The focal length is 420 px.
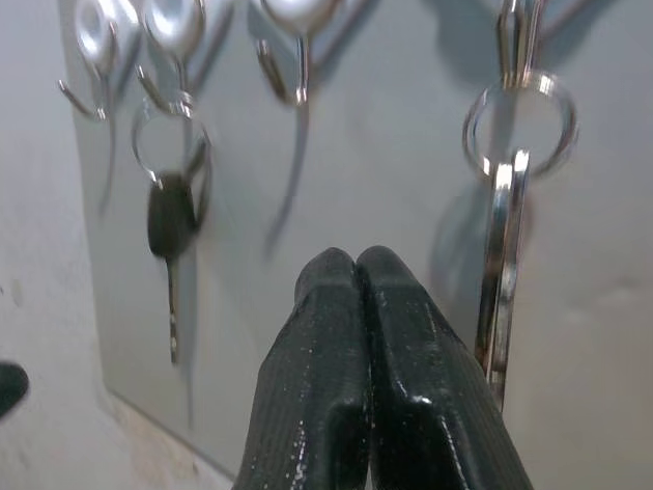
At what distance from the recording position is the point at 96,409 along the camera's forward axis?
0.261 m

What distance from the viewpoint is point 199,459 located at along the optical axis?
191 millimetres

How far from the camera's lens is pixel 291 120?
12.6 centimetres

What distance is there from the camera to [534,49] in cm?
8.4

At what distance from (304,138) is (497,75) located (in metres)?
0.056

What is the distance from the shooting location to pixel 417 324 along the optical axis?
67 mm

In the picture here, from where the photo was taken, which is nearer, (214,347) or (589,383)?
(589,383)

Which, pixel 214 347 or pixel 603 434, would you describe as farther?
pixel 214 347

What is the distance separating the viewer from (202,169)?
0.154 m

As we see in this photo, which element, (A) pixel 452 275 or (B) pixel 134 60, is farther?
(B) pixel 134 60

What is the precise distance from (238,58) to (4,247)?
311 millimetres

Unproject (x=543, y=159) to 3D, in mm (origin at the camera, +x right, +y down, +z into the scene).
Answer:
(44, -17, 85)

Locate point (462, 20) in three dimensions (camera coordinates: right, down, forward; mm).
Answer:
(31, -50, 92)

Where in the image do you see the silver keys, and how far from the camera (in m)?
[504,256], 0.091 m

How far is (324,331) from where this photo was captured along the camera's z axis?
0.211 ft

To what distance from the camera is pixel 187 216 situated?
0.507 ft

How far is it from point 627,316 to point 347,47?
3.58 inches

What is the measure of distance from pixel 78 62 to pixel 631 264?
23.2 centimetres
